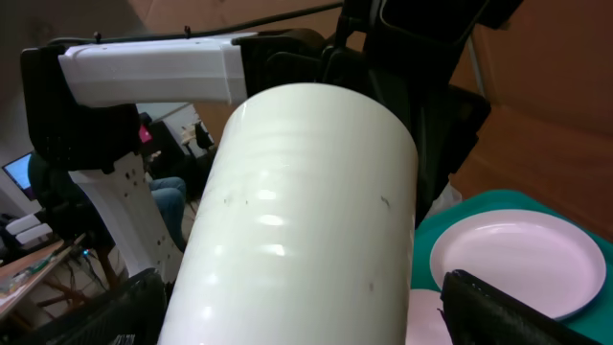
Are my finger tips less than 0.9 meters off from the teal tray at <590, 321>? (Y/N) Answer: Y
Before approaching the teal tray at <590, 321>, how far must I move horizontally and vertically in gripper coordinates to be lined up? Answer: 0.289 meters to the right; 0.197 meters down
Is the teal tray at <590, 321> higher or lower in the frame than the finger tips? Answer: lower
